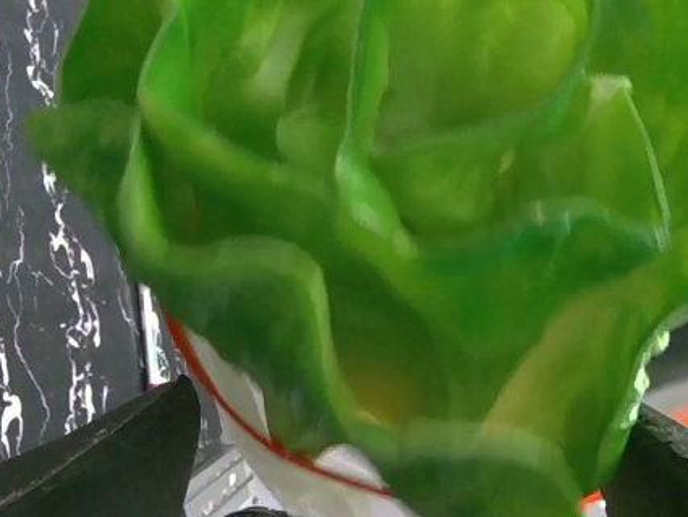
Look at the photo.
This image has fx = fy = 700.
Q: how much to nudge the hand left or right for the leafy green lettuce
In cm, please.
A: right by 0.6 cm
